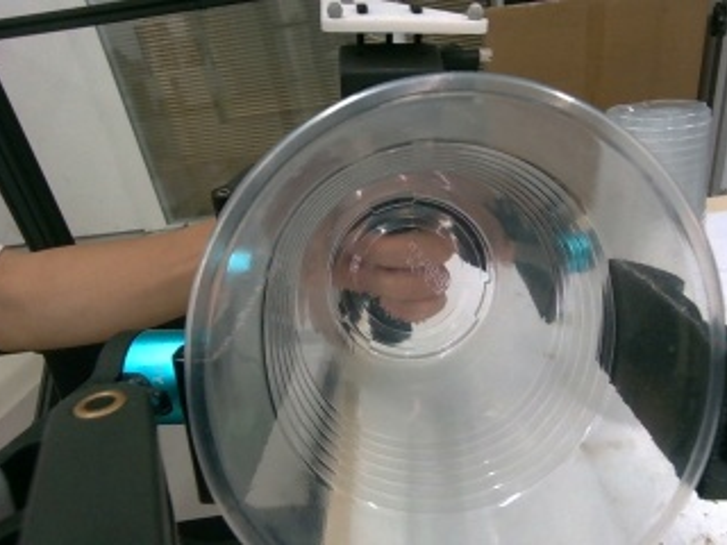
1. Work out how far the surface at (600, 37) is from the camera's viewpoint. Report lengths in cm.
167.4 centimeters
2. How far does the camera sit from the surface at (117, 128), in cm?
279.0 centimeters
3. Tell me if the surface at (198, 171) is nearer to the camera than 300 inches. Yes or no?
Yes
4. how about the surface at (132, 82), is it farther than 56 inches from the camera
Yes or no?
Yes
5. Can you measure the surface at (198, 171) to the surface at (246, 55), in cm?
70.8 centimeters
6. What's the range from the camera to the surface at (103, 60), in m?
2.641 meters
